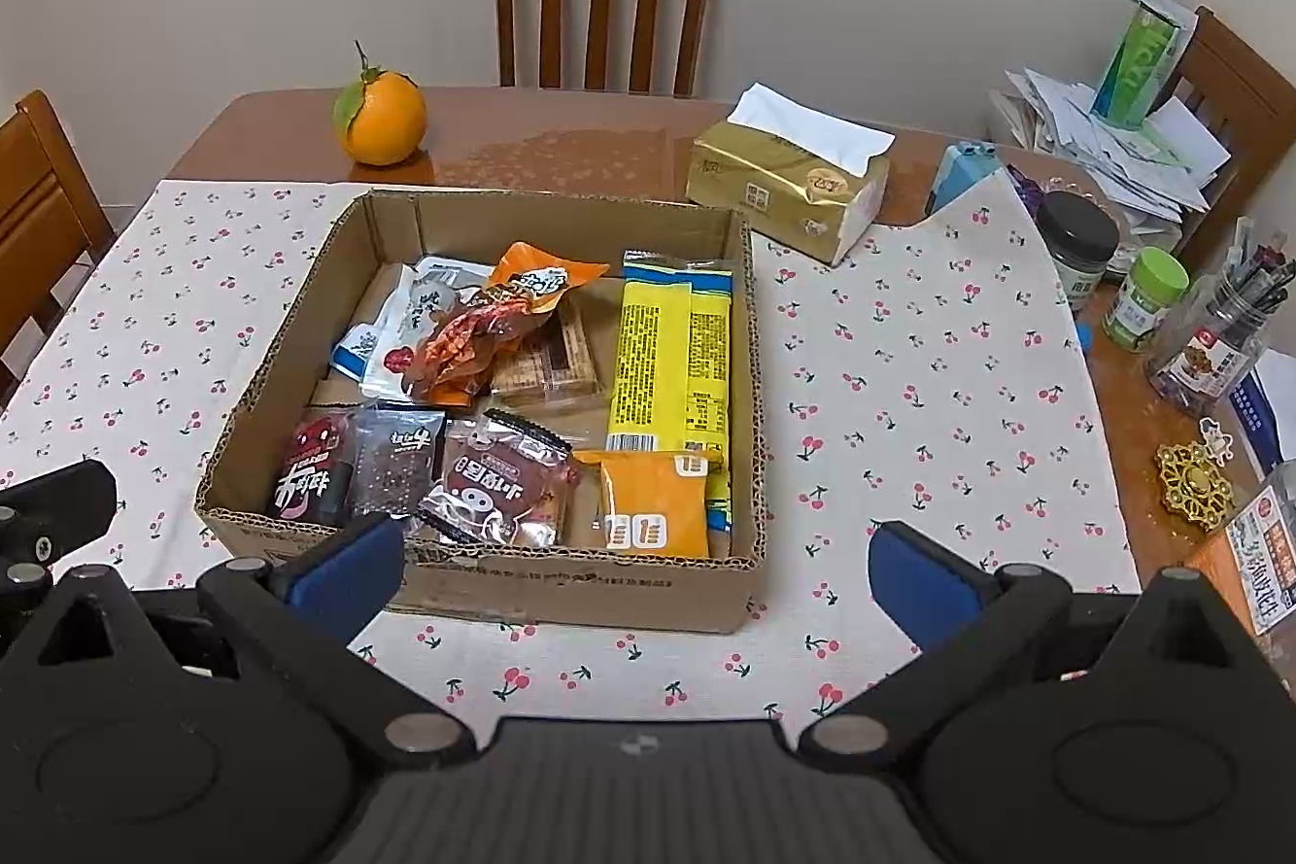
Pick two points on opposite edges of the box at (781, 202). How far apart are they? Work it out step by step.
True size ≈ 7.3 cm
Edge pixels: (774, 239), (793, 145)
Size in the image = √((793 - 774)² + (239 - 145)²) = 96 px
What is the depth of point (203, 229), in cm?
51.8
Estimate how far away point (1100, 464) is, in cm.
40.4
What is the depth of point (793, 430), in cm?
42.3
